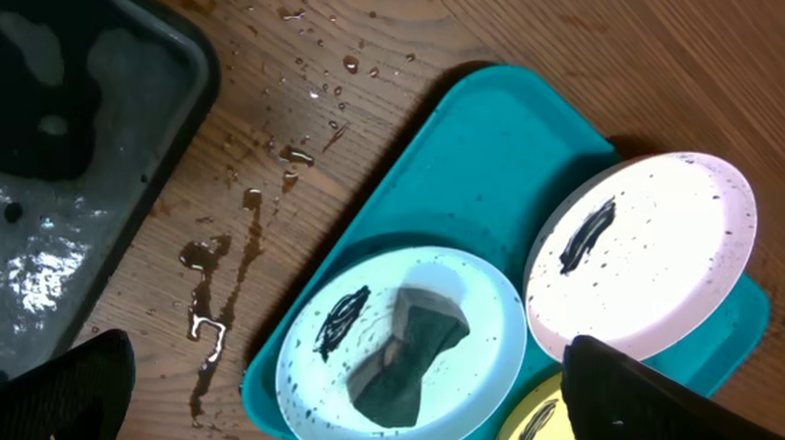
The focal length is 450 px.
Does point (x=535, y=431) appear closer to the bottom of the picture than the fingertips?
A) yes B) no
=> A
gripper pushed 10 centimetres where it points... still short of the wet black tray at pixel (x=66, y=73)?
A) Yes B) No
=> A
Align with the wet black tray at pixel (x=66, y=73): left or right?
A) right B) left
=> B
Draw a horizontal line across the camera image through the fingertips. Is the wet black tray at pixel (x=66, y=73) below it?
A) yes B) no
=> B
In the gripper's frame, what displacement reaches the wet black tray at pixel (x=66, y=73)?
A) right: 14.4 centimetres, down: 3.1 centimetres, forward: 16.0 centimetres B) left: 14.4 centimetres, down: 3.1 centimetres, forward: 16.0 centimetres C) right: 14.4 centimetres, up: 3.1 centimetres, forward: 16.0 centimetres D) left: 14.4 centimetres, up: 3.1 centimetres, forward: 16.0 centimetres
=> D
